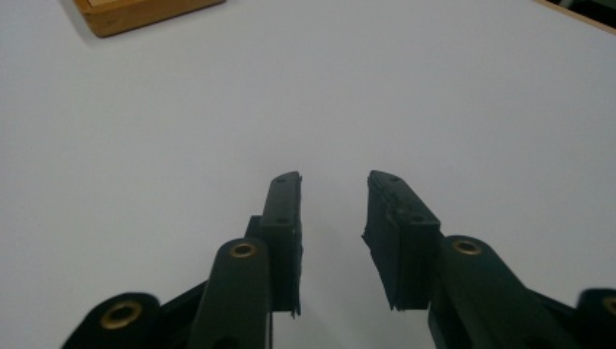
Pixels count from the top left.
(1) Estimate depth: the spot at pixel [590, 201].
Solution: Roughly 19.7 cm.
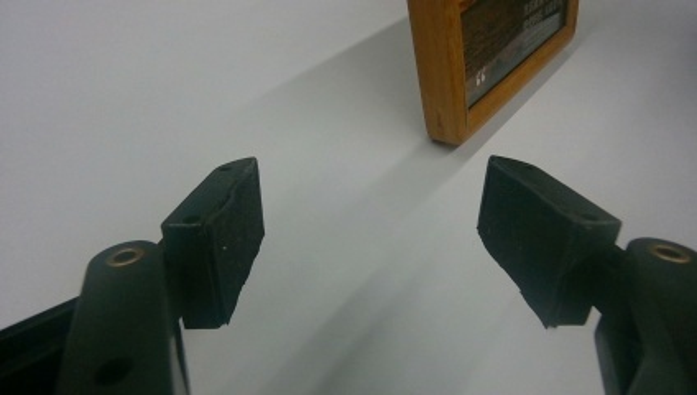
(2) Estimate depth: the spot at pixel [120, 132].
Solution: Roughly 19.6 cm.
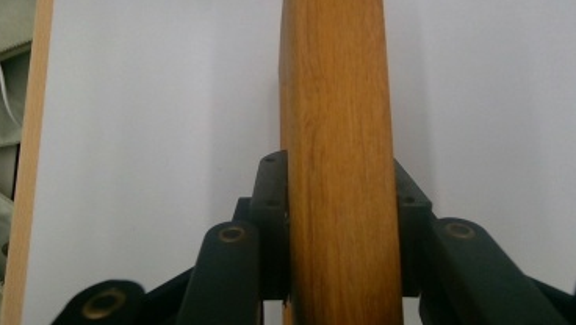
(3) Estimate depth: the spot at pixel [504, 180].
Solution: Roughly 18.3 cm.
